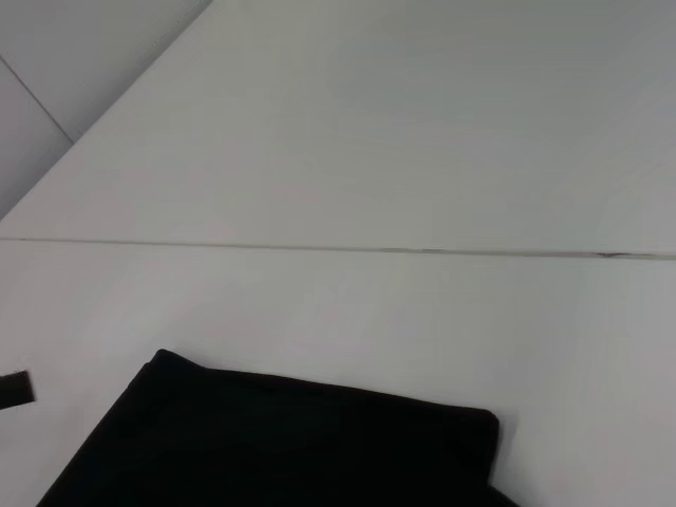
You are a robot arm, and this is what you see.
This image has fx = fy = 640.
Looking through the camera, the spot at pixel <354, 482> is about 309 mm away.
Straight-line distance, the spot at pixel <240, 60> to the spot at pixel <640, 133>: 538 mm.
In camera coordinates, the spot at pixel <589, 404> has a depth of 296 mm.
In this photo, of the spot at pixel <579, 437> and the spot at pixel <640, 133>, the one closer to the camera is the spot at pixel <579, 437>.
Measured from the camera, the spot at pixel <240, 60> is 809 mm away.
